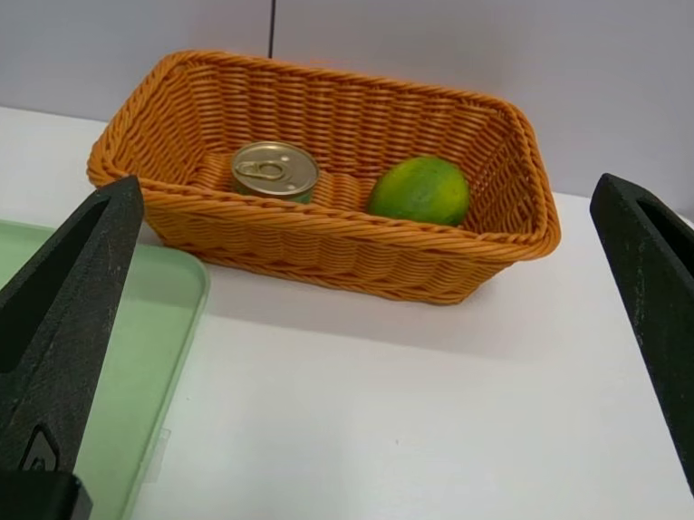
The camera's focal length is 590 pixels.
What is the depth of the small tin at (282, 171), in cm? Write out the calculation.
True span ~ 6.7 cm
Endpoints: (230, 163), (318, 177)
Apparent span = sqrt((318 - 230)**2 + (177 - 163)**2) = 89 px
Depth = focal length * true span / apparent span = 590 * 6.7 / 89 = 44.4 cm
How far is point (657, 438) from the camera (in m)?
0.36
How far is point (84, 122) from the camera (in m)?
0.56
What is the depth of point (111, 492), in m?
0.30
